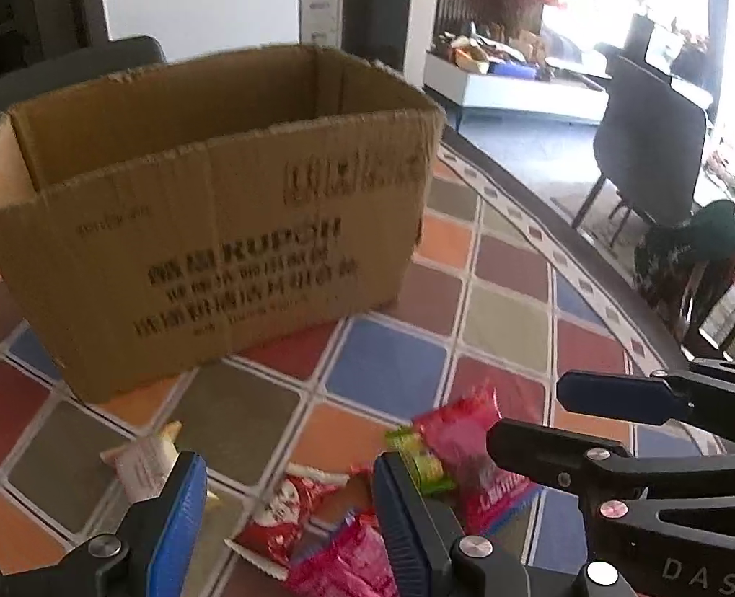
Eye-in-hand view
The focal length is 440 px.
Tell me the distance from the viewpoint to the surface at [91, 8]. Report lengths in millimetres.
878 mm
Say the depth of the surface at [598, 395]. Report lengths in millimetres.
164 mm
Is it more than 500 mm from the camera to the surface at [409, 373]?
no
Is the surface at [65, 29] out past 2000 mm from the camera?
no
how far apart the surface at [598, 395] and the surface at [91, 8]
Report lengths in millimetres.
1407 mm
